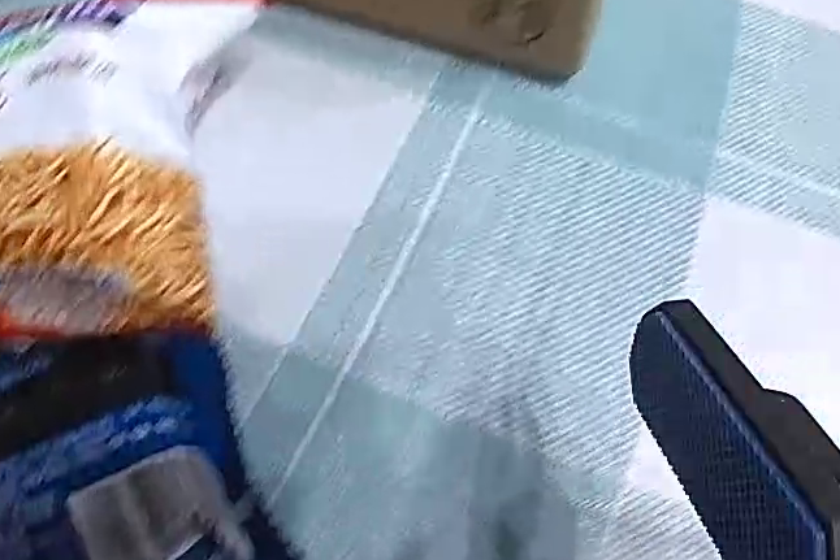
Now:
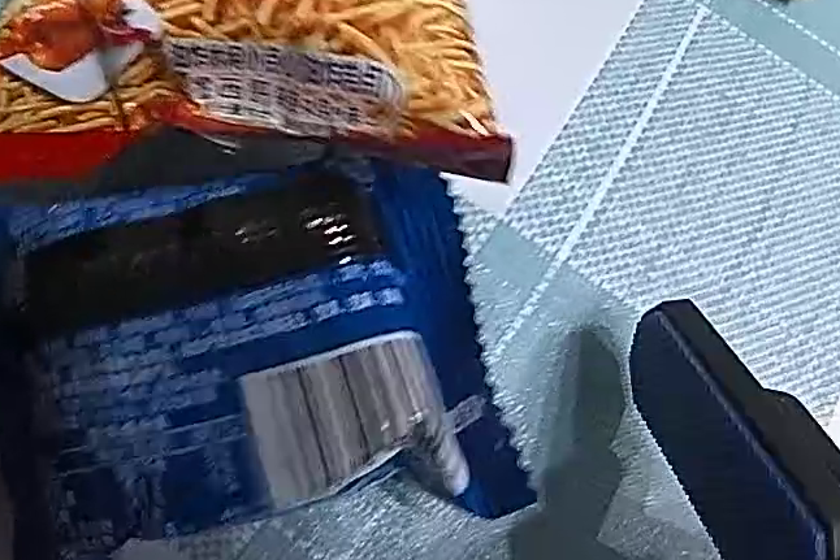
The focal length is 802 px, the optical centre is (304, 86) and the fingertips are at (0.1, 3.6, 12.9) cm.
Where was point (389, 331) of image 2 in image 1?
[169, 448]
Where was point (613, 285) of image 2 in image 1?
[391, 386]
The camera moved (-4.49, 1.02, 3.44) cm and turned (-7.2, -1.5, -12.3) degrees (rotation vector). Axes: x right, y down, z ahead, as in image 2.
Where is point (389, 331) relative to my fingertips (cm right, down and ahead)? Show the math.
In image 1: (169, 448)
Lens distortion: too large to triangulate
Estimated depth ≈ 10.6 cm
Right of the camera ≈ 1.2 cm
Down from the camera ≈ 3.4 cm
From the fingertips = (right, down, depth) - fingertips = (1.2, 3.4, 10.6) - (0.1, 3.6, 12.9) = (1.1, -0.2, -2.3) cm
Is that point where the fingertips would close? yes
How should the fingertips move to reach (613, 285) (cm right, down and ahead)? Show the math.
In image 1: (391, 386)
Lens distortion: too large to triangulate
Estimated depth ≈ 13.9 cm
Right of the camera ≈ 5.8 cm
Down from the camera ≈ 3.7 cm
From the fingertips = (right, down, depth) - fingertips = (5.8, 3.7, 13.9) - (0.1, 3.6, 12.9) = (5.7, 0.1, 1.0) cm
Is that point where the fingertips would close? no
